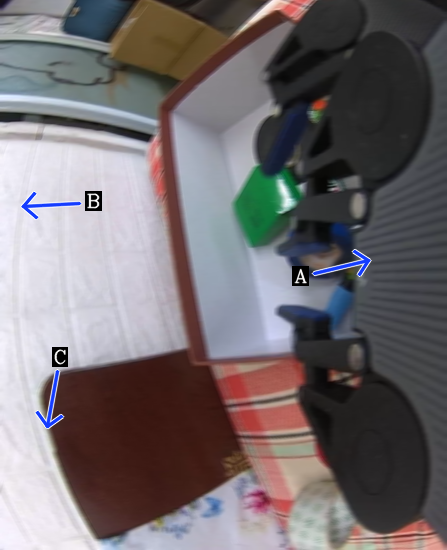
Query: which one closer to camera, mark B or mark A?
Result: mark A
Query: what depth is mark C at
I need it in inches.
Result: 7.9
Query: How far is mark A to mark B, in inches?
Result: 18.4
